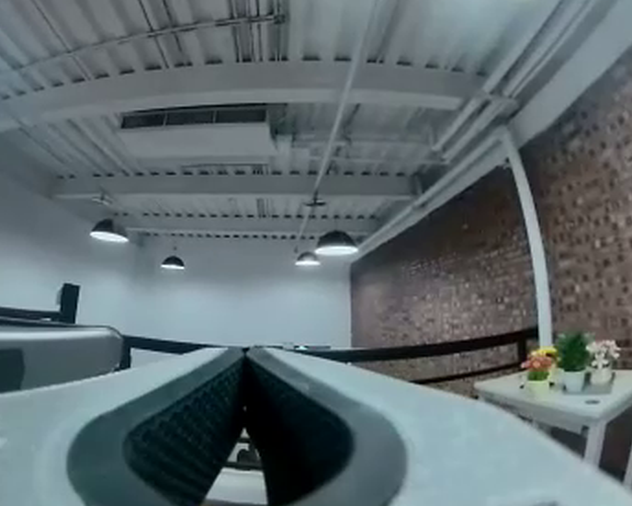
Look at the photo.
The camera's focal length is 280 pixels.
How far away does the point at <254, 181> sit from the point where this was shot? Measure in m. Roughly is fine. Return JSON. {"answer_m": 3.5}
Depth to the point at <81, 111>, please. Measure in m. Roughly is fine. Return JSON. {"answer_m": 1.5}
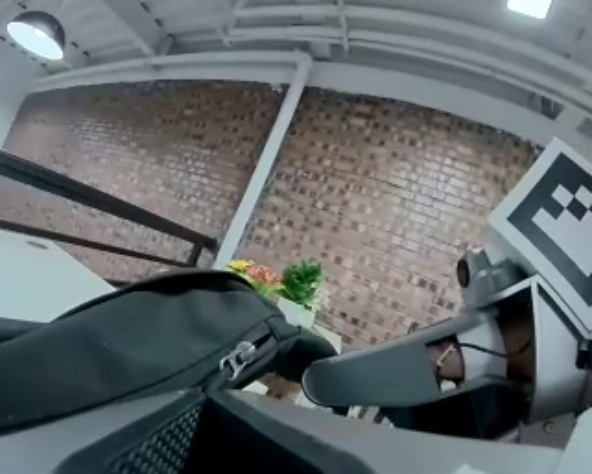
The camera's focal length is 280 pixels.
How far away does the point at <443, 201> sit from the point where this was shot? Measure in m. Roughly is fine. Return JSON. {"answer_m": 1.8}
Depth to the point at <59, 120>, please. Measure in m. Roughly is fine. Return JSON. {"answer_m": 3.0}
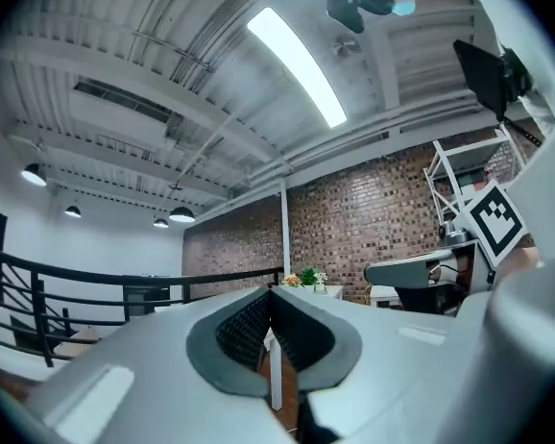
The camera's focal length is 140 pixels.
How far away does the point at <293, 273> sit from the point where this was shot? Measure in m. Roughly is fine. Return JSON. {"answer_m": 2.3}
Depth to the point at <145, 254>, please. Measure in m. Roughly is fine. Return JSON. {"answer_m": 4.0}
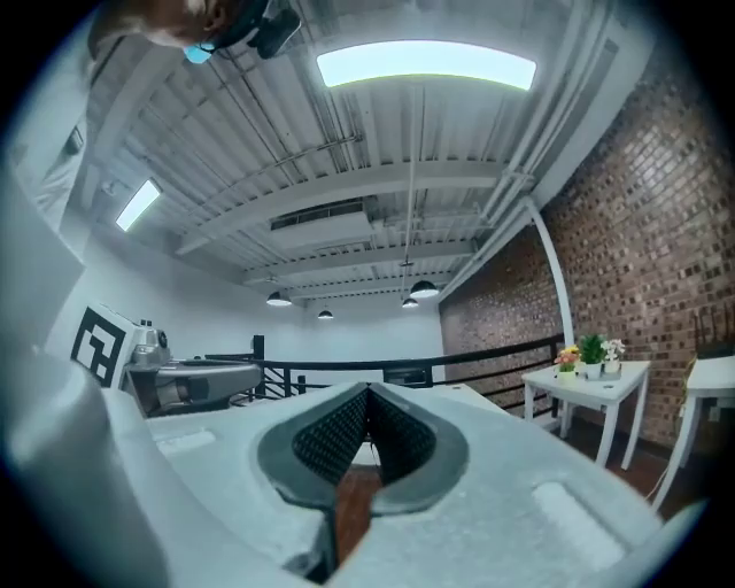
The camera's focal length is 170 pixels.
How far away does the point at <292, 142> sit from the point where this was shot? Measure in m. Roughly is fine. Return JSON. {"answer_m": 1.3}
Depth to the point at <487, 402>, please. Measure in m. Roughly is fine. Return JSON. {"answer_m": 0.8}
